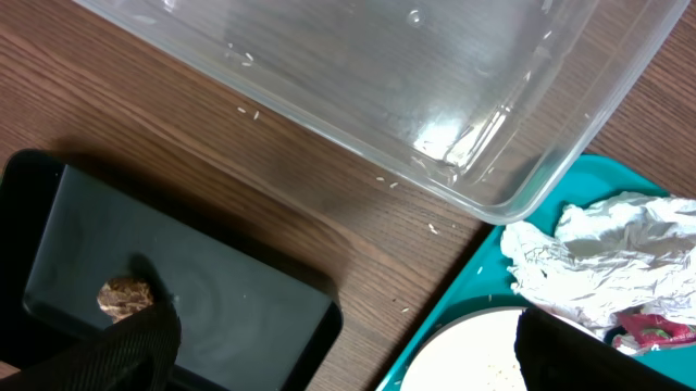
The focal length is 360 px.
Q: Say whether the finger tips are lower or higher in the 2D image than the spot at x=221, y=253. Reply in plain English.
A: In the 2D image, the finger tips appear lower than the spot at x=221, y=253.
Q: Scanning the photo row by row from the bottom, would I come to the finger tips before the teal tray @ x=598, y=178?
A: Yes.
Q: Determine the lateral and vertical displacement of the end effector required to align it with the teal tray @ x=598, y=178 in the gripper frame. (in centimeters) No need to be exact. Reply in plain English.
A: The alignment correction needed for the teal tray @ x=598, y=178 in the end effector's frame is 19 centimeters right and 3 centimeters down.
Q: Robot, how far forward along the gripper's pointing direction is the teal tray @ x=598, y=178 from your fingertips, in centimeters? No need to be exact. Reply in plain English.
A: The axial distance from the jaws to the teal tray @ x=598, y=178 is 17 centimeters.
